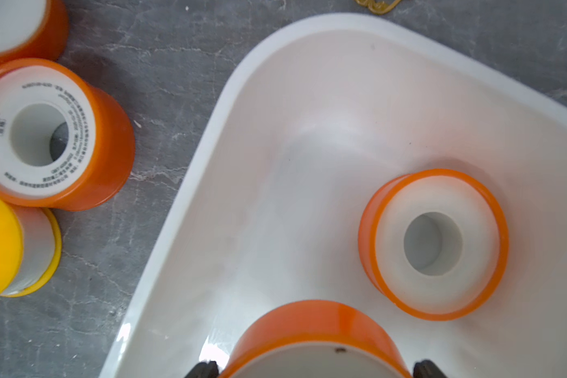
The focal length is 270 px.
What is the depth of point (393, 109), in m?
0.13
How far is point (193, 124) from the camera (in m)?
0.16
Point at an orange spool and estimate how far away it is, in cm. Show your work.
Pixel: (31, 96)
Opposite edges: (8, 202), (83, 81)
Size in pixels = sqrt((83 - 8)^2 + (202 - 81)^2) = 142 px
Actual size ≈ 6.9 cm
Distance from the camera = focal length * actual size / size in pixels = 270 * 6.9 / 142 = 13.1 cm
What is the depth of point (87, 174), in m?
0.14
